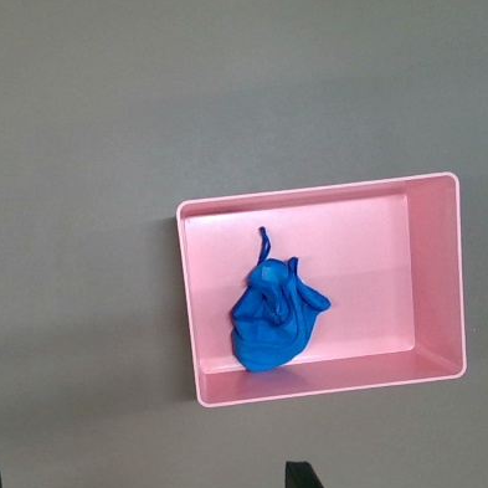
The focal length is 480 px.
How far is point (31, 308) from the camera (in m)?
0.65
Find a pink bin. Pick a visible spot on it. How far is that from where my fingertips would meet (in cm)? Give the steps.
Where the fingertips would meet: pixel (144, 472), depth: about 16.4 cm
Pink bin: pixel (432, 283), depth: about 59.9 cm
Forward = object depth - fingertip depth = 59.9 - 16.4 = 43.5 cm
Right of the fingertips: about 33.3 cm
Down from the fingertips: about -7.7 cm
Total distance = sqrt(forward^2 + right^2 + down^2) = sqrt(43.5^2 + 33.3^2 + (-7.7)^2) = 55.3 cm
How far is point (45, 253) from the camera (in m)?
0.64
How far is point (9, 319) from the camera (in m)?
0.65
